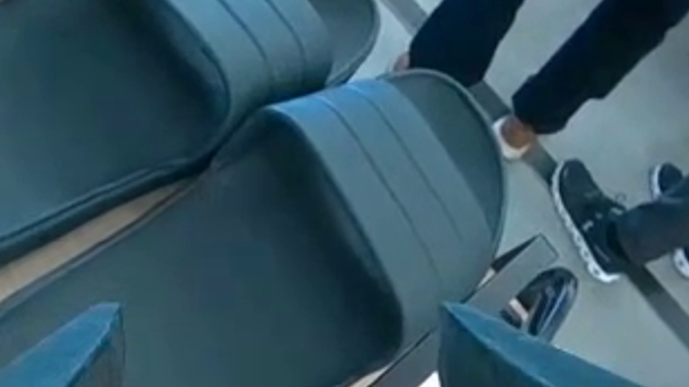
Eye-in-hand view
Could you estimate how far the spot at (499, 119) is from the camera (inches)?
Depth: 69.9 inches.
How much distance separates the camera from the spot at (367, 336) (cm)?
Looks like 23.6 centimeters.
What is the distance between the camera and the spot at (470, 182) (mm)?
I'd estimate 296 millimeters.
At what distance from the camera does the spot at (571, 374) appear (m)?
It's roughly 0.087 meters from the lens.
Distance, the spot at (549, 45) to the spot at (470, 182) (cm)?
Roughly 172.5 centimeters.
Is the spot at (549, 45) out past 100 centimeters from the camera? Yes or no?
yes
